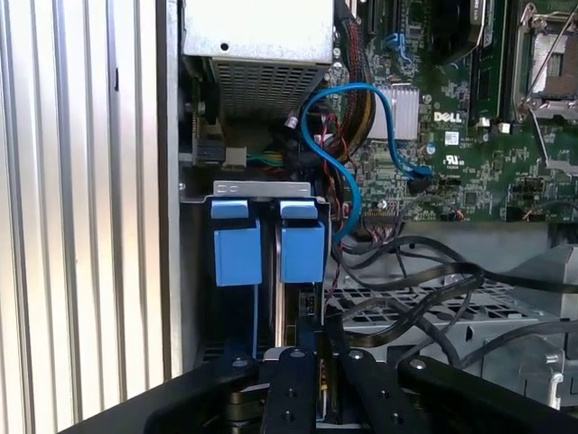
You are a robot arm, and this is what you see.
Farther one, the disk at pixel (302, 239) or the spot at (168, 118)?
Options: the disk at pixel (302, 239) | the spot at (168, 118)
the disk at pixel (302, 239)
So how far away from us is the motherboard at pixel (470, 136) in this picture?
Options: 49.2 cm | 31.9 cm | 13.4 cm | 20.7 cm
31.9 cm
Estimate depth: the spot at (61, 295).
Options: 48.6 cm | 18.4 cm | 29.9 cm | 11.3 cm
29.9 cm
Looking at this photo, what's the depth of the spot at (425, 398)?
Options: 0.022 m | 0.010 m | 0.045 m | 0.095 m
0.095 m
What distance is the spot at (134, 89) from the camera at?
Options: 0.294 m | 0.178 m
0.294 m
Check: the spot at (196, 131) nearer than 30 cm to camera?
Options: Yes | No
Yes
